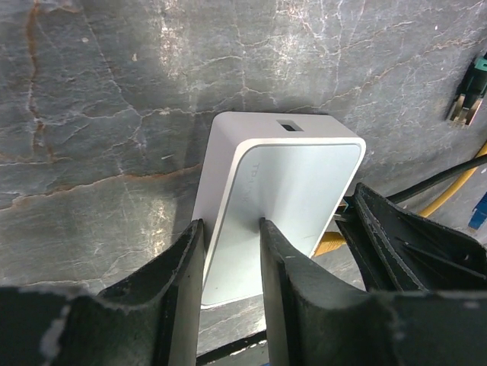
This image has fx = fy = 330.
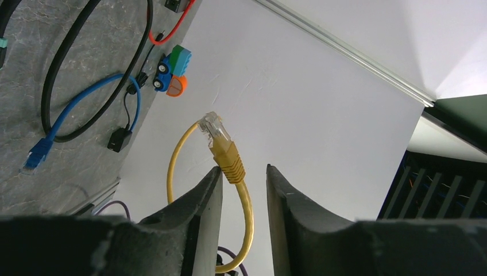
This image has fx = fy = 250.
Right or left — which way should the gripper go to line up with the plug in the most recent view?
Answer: left
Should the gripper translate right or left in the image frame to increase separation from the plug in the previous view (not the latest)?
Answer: left
